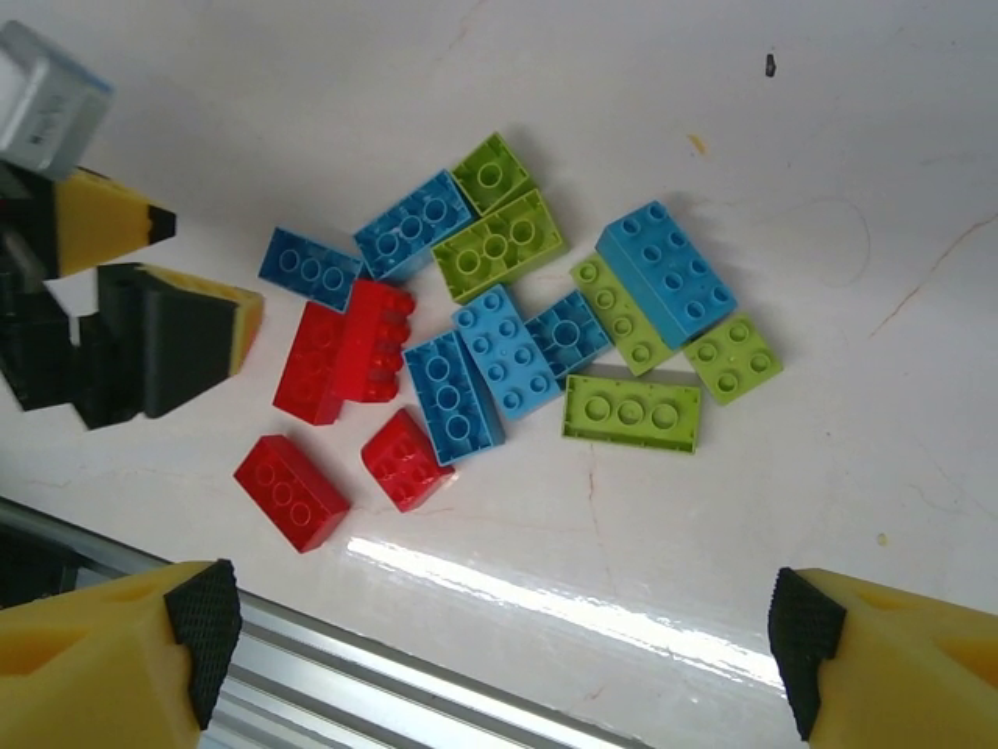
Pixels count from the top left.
(1) Is the robot's tool lined up with the big blue brick at (x=666, y=273), allowing 3 centimetres of error? Reply YES or NO.
Solution: NO
(2) Is the robot's tool lined up with the flat green brick at (x=632, y=414), allowing 5 centimetres of error? Reply YES or NO.
Solution: NO
(3) would 8.5 centimetres of forward travel leave the gripper short of the metal rail at (x=359, y=671)
Reply YES or NO.
Solution: YES
(4) In the tool frame, what is the left/right and up/down move toward the metal rail at (x=359, y=671) (centimetres)?
Solution: 8.2 left, 23.8 down
(5) How far does the flat green brick at (x=632, y=414) lie from the point of view of this shot (centimetres)? Just the number.
Solution: 29.6
(6) How much farther forward along the gripper's pointing direction is the big blue brick at (x=666, y=273) than the fingertips (centimetres)? Just the number.
Solution: 19.4
